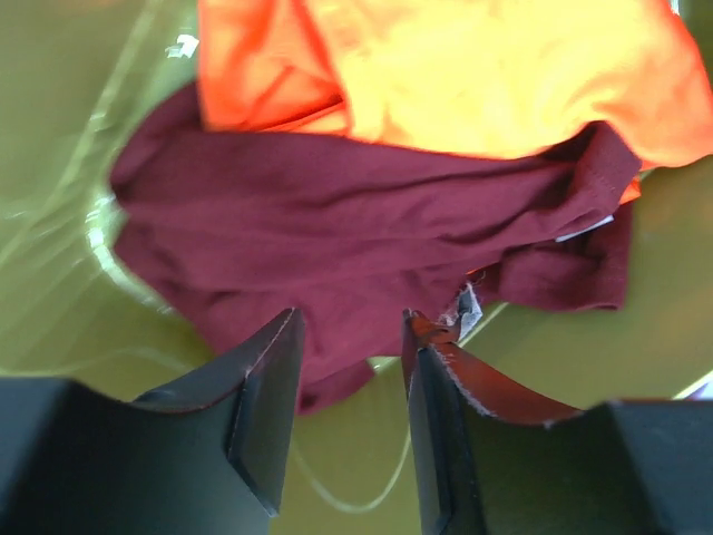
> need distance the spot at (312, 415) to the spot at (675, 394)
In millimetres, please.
217
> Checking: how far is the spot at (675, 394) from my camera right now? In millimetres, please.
189
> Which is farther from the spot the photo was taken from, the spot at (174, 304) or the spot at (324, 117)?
spot at (174, 304)
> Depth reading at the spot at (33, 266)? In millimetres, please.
236
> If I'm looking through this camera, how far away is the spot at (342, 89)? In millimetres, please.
191
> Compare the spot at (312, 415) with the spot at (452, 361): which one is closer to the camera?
spot at (452, 361)
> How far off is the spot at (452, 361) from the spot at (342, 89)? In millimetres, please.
139
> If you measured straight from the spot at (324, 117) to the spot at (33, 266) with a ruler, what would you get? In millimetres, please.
178
